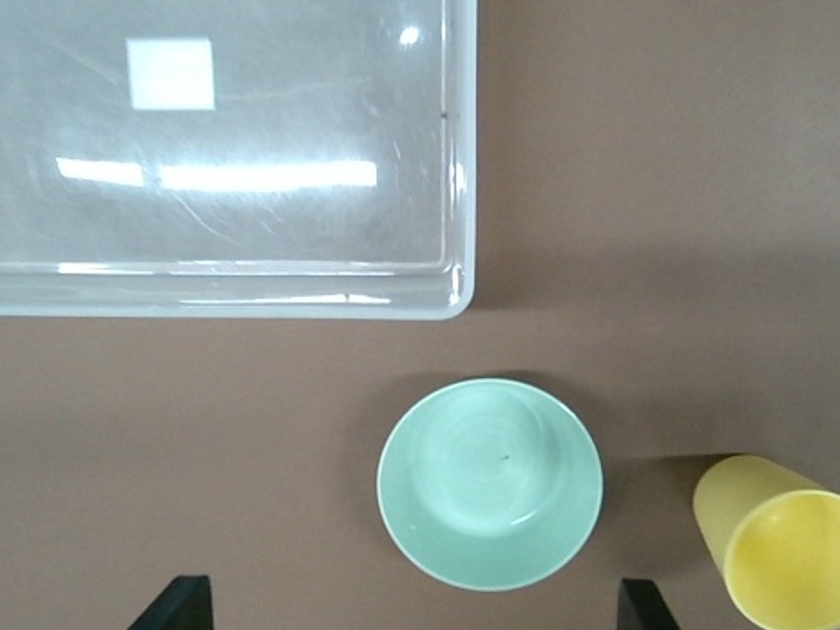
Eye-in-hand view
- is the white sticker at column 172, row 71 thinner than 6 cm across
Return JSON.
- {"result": true}
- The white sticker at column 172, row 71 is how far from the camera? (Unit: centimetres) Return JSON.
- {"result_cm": 37.8}
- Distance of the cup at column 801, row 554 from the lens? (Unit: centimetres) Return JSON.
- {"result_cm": 38.2}
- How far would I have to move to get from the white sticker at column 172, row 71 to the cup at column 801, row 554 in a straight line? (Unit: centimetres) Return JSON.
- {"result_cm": 43.2}
